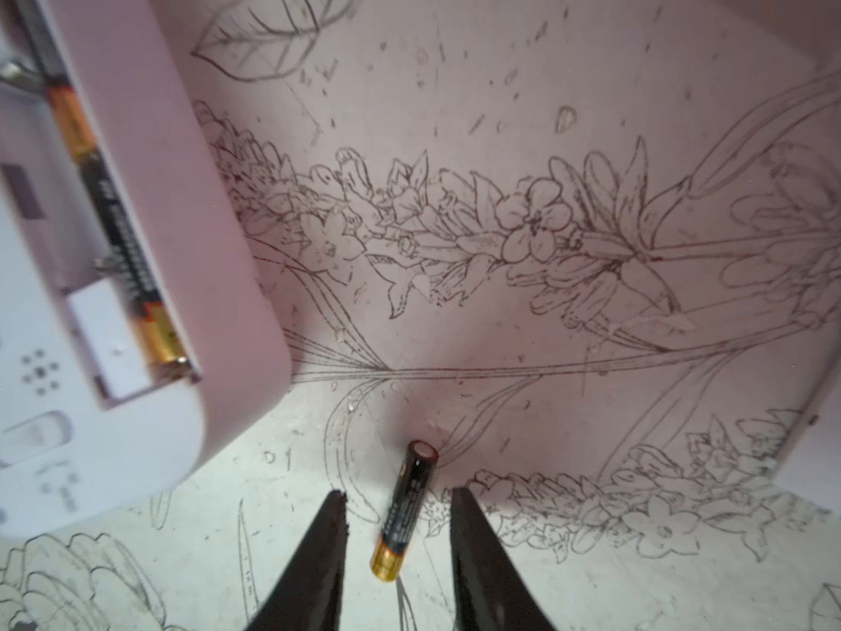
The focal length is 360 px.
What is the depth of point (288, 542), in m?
0.130
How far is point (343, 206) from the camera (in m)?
0.110
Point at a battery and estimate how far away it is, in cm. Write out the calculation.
Position in the image: (422, 454)
Edge pixels: (382, 580), (426, 442)
Span in the image = √((426 − 382)² + (580 − 442)²) = 145 px
Physical span ≈ 4.5 cm
Distance = focal length × physical span ÷ span in the image = 360 × 4.5 ÷ 145 = 11.2 cm
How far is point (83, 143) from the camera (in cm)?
7.3
